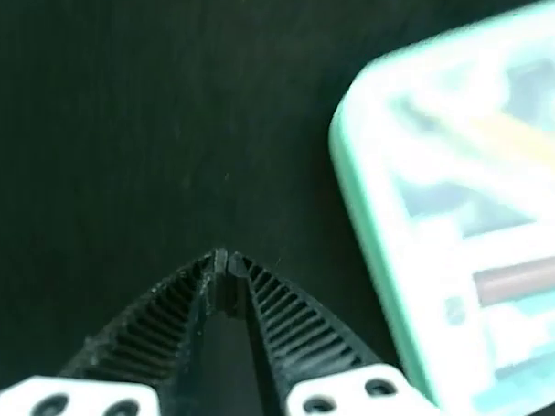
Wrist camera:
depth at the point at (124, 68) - 196 millimetres
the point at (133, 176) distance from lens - 189 millimetres
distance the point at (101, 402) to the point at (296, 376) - 36 millimetres
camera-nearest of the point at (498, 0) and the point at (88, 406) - the point at (88, 406)
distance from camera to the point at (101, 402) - 71 millimetres
